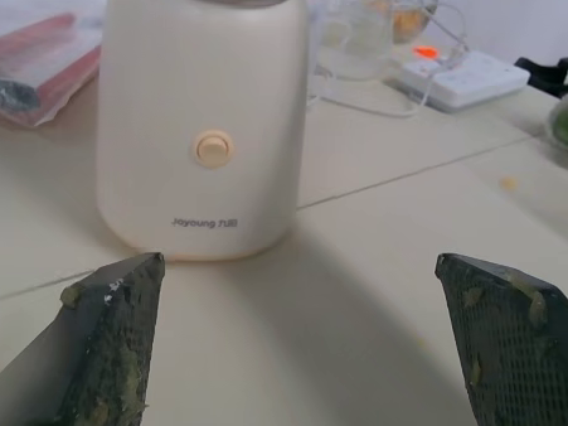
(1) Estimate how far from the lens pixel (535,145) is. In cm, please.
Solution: Around 55.3 cm.
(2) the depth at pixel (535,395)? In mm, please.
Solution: Around 70 mm.
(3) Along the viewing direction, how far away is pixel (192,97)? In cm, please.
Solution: Around 25.6 cm.
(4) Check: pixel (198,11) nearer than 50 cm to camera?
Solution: Yep.
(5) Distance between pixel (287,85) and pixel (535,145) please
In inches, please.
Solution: Around 15.3 in.
